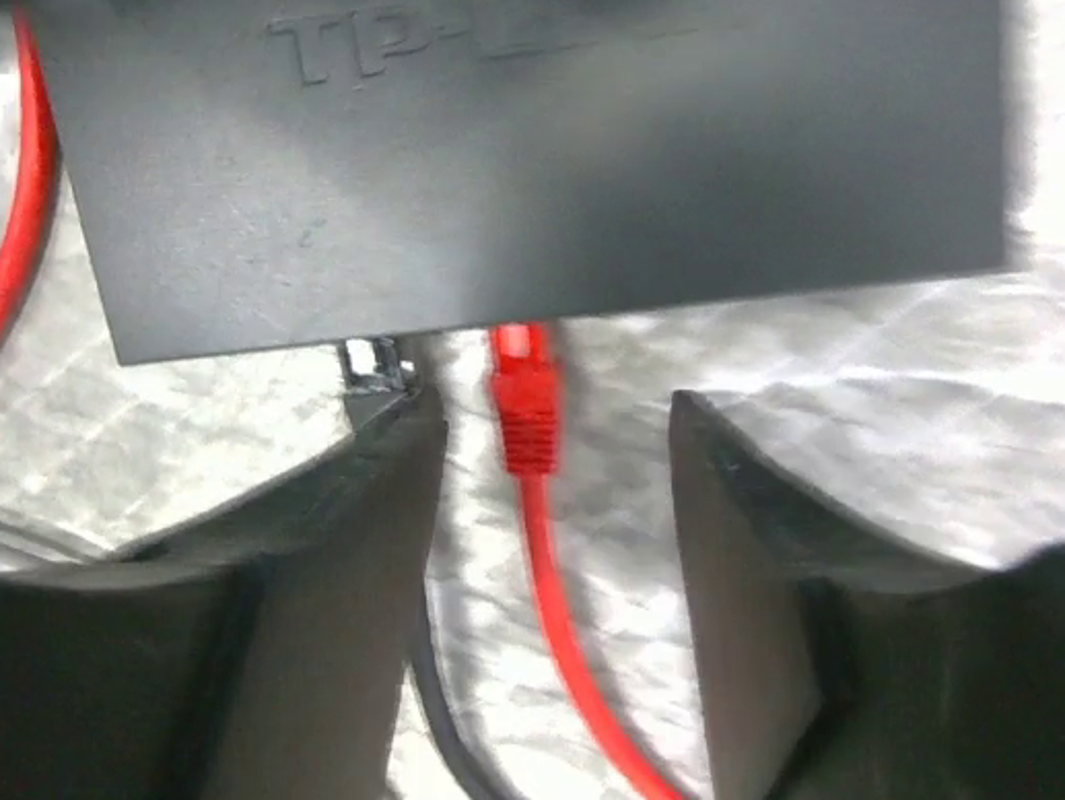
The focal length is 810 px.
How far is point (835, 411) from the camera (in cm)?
16.6
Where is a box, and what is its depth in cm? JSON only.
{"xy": [526, 67], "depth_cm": 13.0}
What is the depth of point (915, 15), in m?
0.125
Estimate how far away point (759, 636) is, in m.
0.072
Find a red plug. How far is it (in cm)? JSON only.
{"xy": [526, 405], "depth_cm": 15.3}
